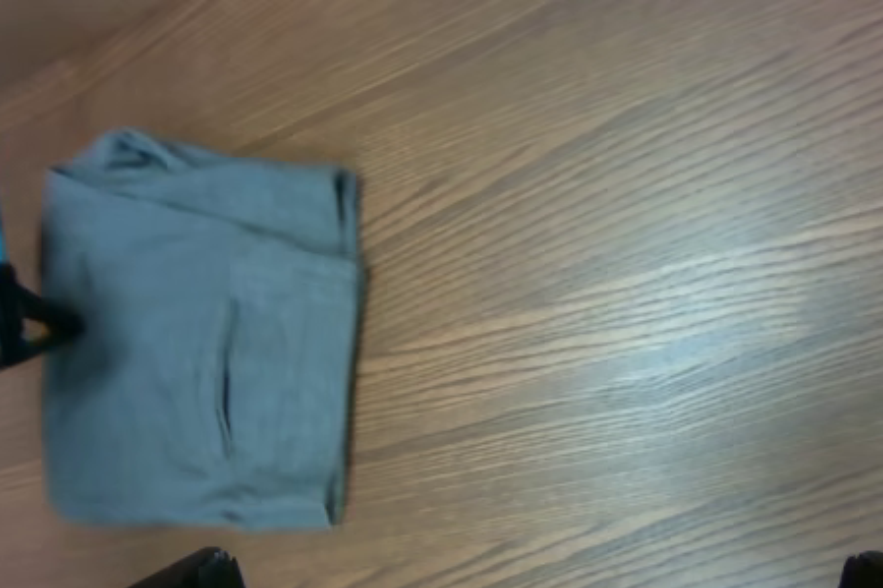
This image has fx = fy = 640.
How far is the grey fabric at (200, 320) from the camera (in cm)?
53.8
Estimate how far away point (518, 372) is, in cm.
47.3
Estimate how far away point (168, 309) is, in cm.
54.0
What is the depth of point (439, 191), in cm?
49.8
